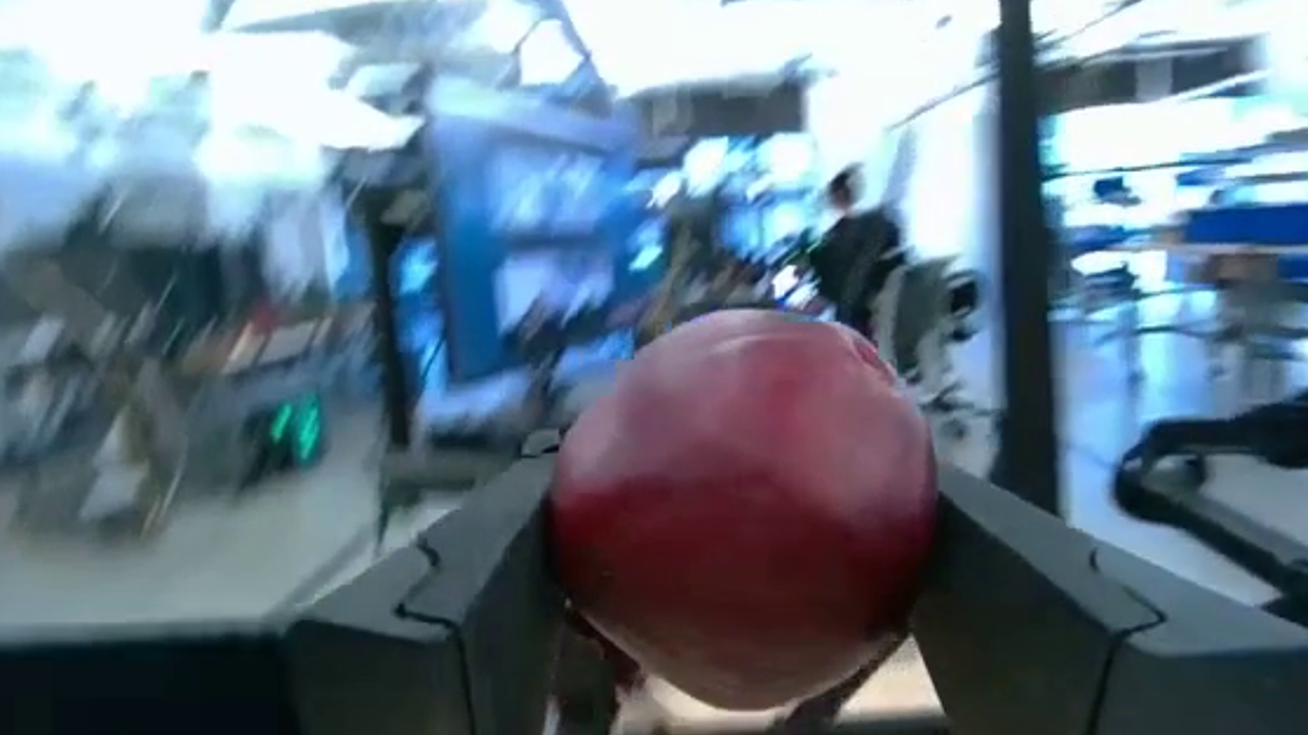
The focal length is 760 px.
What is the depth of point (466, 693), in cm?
6.3
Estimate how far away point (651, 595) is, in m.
0.081
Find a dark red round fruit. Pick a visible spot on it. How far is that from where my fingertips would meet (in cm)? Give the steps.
Where the fingertips would meet: at (729, 471), depth: about 11.0 cm
Dark red round fruit: at (743, 475), depth: about 8.0 cm
Forward = object depth - fingertip depth = 8.0 - 11.0 = -3.0 cm
Right of the fingertips: about -0.1 cm
Down from the fingertips: about -0.5 cm
Distance = sqrt(forward^2 + right^2 + down^2) = sqrt((-3.0)^2 + (-0.1)^2 + (-0.5)^2) = 3.0 cm
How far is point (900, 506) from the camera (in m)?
0.083
